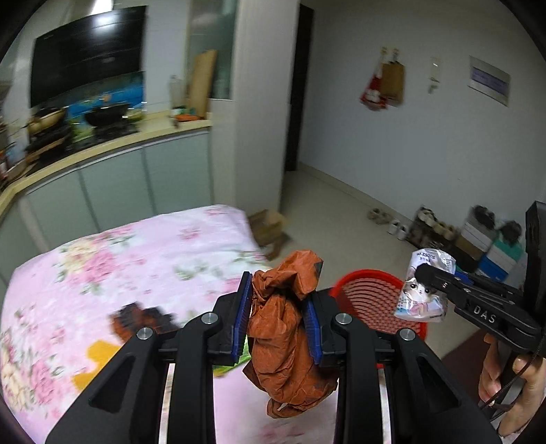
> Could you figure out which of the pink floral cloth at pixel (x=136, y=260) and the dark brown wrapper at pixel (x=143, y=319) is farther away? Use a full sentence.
Of the pair the pink floral cloth at pixel (x=136, y=260) and the dark brown wrapper at pixel (x=143, y=319), the one farther out is the pink floral cloth.
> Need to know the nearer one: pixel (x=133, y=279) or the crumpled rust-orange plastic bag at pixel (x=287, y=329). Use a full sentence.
Measured from the camera, the closer of pixel (x=133, y=279) and the crumpled rust-orange plastic bag at pixel (x=287, y=329) is the crumpled rust-orange plastic bag at pixel (x=287, y=329).
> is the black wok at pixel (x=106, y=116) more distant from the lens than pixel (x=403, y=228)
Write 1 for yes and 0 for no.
0
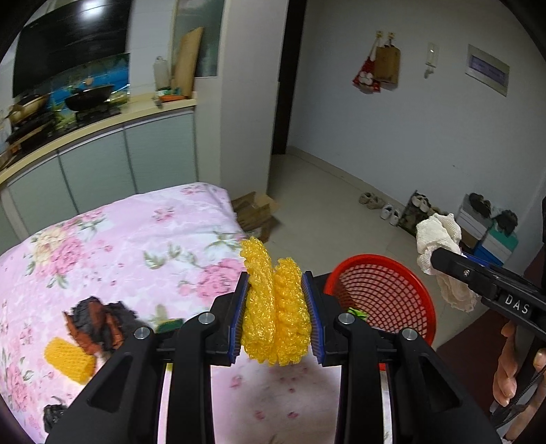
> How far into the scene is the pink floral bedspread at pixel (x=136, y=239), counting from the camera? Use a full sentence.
From the lens, the pink floral bedspread at pixel (x=136, y=239) is about 28.9 cm away.
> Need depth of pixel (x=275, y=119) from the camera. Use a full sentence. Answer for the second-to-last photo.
Looking through the camera, pixel (x=275, y=119) is about 98.7 cm away.
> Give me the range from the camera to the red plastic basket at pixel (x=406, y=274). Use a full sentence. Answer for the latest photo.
From the lens, the red plastic basket at pixel (x=406, y=274) is about 32.3 cm away.
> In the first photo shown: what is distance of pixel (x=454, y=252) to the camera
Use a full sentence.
Relative to the camera, pixel (x=454, y=252) sits at a depth of 120.5 cm.
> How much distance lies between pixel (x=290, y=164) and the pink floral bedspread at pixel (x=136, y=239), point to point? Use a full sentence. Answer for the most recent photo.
The distance separating pixel (x=290, y=164) and the pink floral bedspread at pixel (x=136, y=239) is roughly 205.8 cm.
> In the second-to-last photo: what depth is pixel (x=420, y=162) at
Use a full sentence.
In camera coordinates, pixel (x=420, y=162) has a depth of 144.0 cm.
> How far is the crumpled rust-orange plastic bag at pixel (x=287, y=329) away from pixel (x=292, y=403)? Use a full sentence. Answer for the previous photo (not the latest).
As the crow flies, the crumpled rust-orange plastic bag at pixel (x=287, y=329) to pixel (x=292, y=403) is 4.1 cm.
